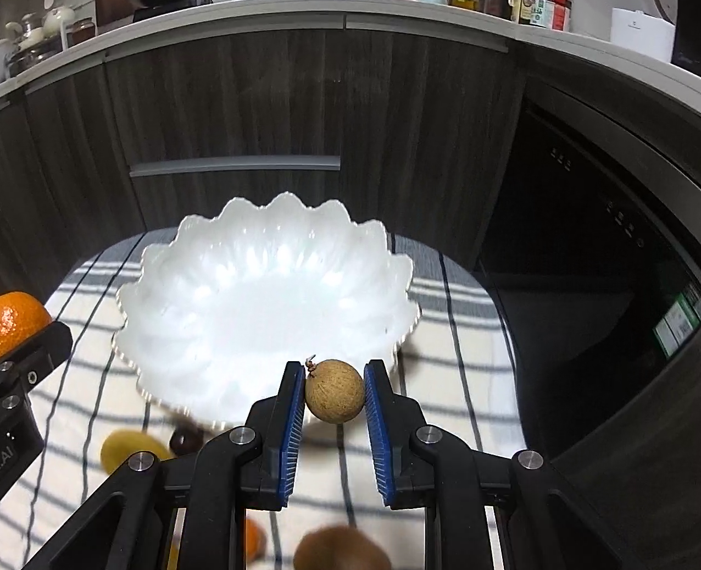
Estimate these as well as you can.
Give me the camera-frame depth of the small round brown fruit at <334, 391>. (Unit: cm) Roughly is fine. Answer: Around 11 cm.
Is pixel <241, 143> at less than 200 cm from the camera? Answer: Yes.
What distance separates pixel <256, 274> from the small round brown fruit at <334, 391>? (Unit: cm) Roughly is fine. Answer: It's about 31 cm.
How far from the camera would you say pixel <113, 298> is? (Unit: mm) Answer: It's 355 mm away.
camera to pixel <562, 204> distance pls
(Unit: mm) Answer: The camera is 511 mm from pixel <562, 204>.
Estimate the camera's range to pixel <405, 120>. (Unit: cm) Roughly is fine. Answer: I'd say 70 cm.
